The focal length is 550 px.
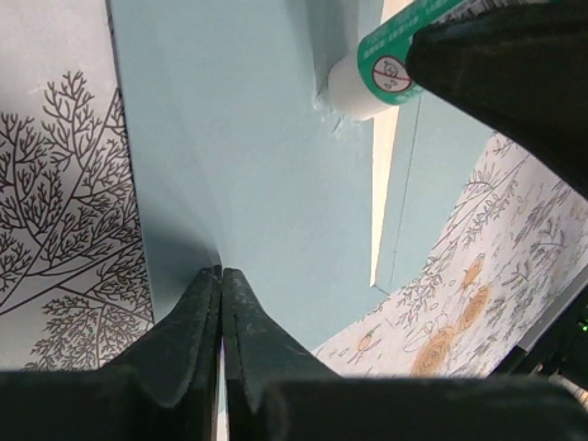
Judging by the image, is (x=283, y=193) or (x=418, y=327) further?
(x=418, y=327)

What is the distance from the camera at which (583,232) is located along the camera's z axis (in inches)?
17.47

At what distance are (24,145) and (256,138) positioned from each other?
2.36 inches

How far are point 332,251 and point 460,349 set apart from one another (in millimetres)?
195

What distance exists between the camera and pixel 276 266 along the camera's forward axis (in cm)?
17.1

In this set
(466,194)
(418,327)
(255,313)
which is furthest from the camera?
(418,327)

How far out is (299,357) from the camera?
0.281 feet

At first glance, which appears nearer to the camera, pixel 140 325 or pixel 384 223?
pixel 140 325

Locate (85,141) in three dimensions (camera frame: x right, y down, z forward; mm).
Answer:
(-42, -16, 106)

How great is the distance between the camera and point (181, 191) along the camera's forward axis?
0.427ft

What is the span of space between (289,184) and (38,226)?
0.241 ft

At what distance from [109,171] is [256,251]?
5.9 centimetres

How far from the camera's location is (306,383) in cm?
3.4

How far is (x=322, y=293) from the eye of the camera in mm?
199

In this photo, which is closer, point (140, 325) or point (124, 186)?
point (124, 186)

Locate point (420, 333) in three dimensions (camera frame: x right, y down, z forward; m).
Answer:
(0.063, 0.058, 0.287)

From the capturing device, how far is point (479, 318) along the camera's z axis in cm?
34.8

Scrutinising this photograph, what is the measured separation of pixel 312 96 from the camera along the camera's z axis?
149 millimetres

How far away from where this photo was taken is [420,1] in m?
0.12

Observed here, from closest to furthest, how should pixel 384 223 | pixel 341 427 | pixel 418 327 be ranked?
pixel 341 427 → pixel 384 223 → pixel 418 327

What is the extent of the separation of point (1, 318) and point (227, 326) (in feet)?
0.17

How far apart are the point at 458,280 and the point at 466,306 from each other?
36 millimetres

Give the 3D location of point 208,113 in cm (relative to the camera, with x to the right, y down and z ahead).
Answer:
(-2.0, -2.5, 12.5)
